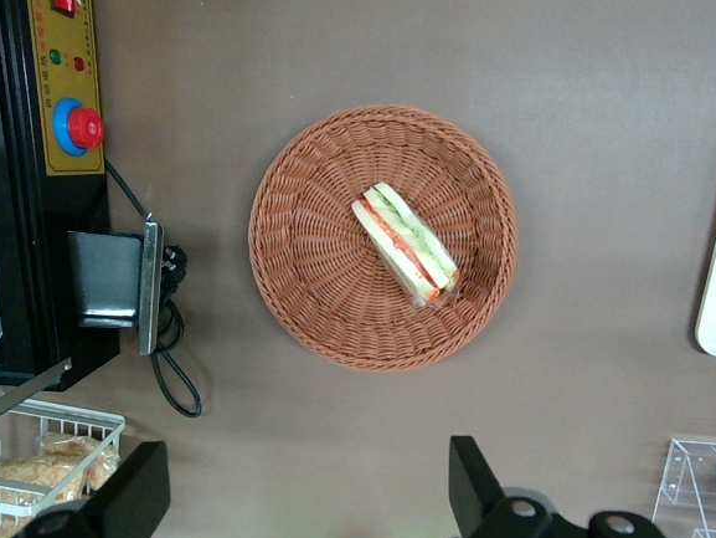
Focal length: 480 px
What's the length of the vector from the sandwich at x=405, y=245 to the red button at x=78, y=126, in cm?
36.0 cm
How far apart, point to point, are pixel x=660, y=167 and the round reddish-brown wicker basket at x=295, y=252, in cm?
43.0 cm
Can you tell how far the sandwich at x=405, y=245 is from the camera, in cm?
47.8 cm
